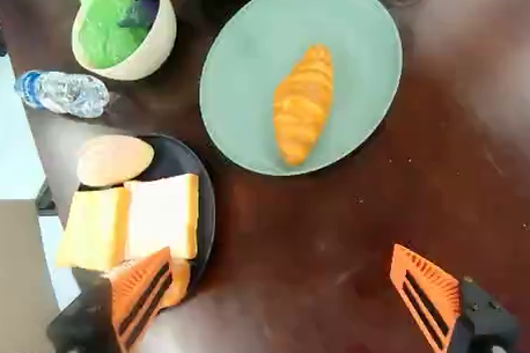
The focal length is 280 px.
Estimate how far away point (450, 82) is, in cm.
29.6
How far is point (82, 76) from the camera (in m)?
0.418
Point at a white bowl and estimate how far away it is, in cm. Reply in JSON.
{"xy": [151, 53], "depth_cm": 38.4}
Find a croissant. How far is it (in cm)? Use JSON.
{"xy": [302, 96], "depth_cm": 29.9}
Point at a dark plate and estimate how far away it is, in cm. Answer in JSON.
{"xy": [174, 157], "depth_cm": 38.5}
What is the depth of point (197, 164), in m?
0.370
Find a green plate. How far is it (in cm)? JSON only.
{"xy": [269, 35], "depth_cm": 37.0}
